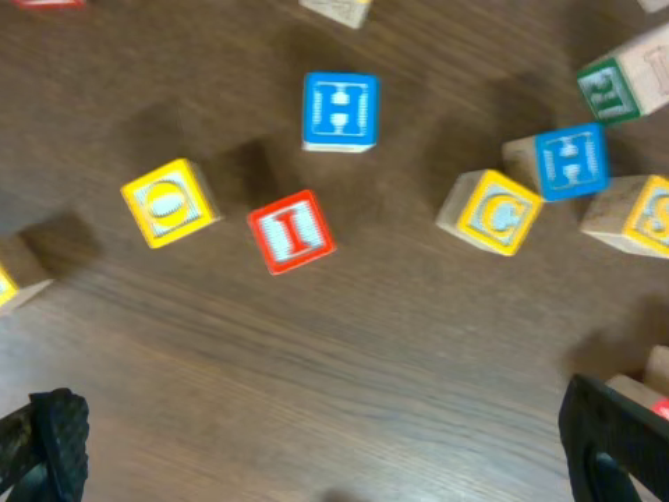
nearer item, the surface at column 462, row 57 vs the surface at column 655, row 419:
surface at column 655, row 419
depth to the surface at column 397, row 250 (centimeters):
23.7
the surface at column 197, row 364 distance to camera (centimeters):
23.4
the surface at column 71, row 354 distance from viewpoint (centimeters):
22.7
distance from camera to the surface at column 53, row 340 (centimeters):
22.6
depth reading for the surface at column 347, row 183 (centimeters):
23.1
